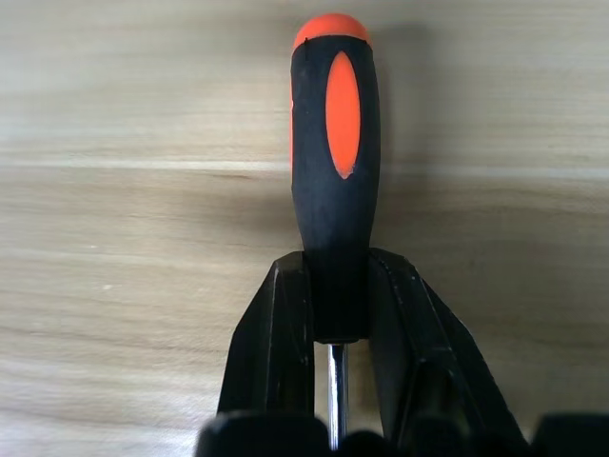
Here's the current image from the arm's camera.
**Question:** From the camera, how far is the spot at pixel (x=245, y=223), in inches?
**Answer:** 4.6 inches

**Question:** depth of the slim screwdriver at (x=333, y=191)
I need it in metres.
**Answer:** 0.090 metres

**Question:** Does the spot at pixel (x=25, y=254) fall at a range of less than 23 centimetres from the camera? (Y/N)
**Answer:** Y

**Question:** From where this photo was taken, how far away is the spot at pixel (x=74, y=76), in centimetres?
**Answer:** 13.0 centimetres

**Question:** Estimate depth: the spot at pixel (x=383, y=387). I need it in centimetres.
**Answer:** 8.1 centimetres

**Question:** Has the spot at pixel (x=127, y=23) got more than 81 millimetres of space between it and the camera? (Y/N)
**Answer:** Y

